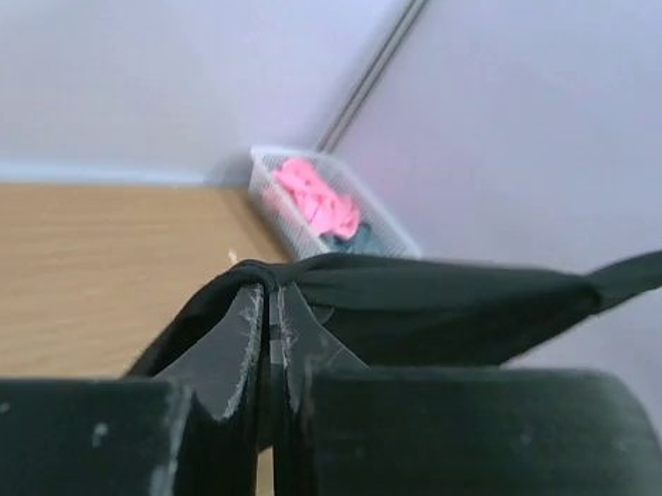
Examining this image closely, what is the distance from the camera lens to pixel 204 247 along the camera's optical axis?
0.95m

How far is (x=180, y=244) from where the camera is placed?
0.92 m

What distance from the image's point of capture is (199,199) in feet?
3.44

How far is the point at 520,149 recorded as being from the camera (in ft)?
3.27

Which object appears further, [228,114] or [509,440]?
[228,114]

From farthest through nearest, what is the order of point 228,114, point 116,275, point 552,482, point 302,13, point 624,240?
point 228,114 > point 302,13 > point 624,240 > point 116,275 > point 552,482

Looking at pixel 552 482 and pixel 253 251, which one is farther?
pixel 253 251

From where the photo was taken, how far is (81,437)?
0.03 meters

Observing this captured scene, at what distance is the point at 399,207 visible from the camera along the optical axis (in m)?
1.18

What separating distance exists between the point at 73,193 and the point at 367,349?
2.672 feet

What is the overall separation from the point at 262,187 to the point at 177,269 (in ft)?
0.97

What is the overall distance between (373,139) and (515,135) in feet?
1.04

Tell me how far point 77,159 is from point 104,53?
203 millimetres

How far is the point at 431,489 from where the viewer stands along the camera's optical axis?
32 millimetres

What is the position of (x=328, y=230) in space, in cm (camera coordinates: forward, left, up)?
(108.4, 0.7, 3.5)

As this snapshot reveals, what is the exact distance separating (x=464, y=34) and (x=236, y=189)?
537 mm

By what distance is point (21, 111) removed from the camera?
78.7 cm

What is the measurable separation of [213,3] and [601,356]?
2.723ft

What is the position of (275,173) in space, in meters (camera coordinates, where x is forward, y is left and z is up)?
(1.107, 0.112, 0.150)

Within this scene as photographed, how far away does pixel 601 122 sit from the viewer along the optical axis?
0.90m

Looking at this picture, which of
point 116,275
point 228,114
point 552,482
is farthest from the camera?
point 228,114

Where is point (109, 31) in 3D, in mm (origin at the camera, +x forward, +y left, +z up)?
(778, 326, 319)

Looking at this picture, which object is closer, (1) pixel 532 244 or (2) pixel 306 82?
(1) pixel 532 244
